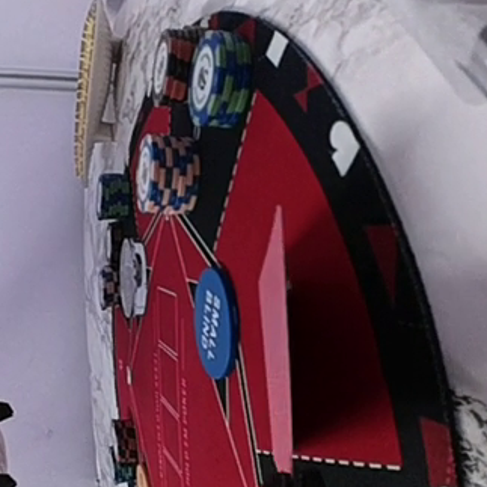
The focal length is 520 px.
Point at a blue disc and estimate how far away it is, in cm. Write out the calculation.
Pixel: (216, 308)
Edge pixels: (217, 269), (217, 379)
Size in pixels = 379 - 269 = 110 px
True size: about 4.8 cm
Depth = focal length * true size / size in pixels = 520 * 4.8 / 110 = 22.7 cm
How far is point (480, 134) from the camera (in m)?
0.098
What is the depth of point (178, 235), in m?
0.283
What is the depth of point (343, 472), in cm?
13.5
